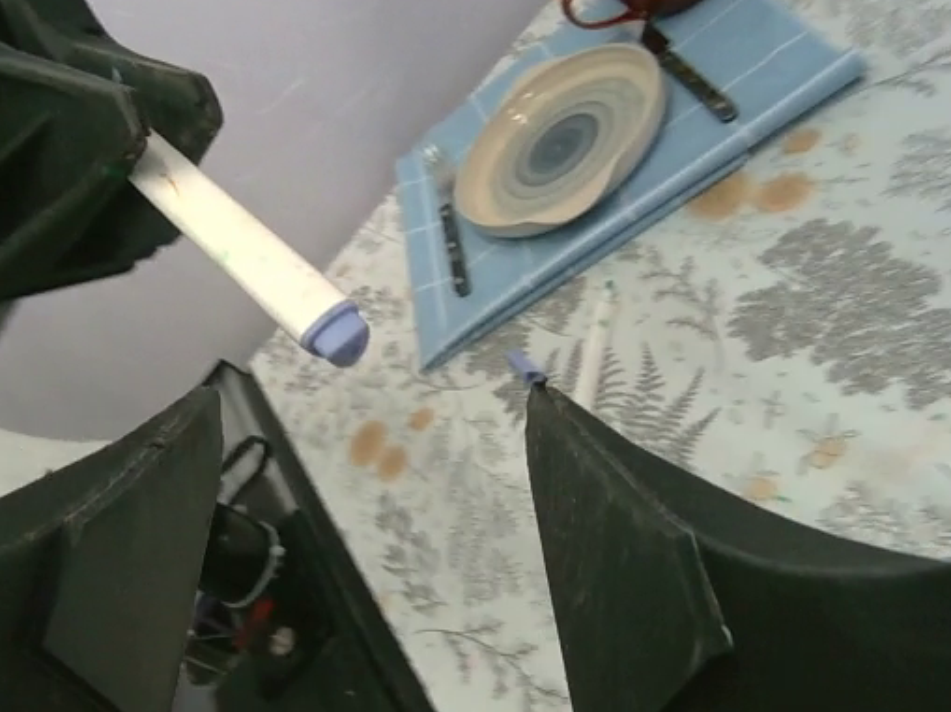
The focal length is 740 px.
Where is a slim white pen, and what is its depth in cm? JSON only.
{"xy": [279, 281], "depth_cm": 15.4}
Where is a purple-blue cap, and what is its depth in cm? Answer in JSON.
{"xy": [337, 337], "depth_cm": 14.9}
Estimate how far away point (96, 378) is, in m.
0.78
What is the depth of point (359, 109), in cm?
78.1
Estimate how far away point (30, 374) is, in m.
0.75
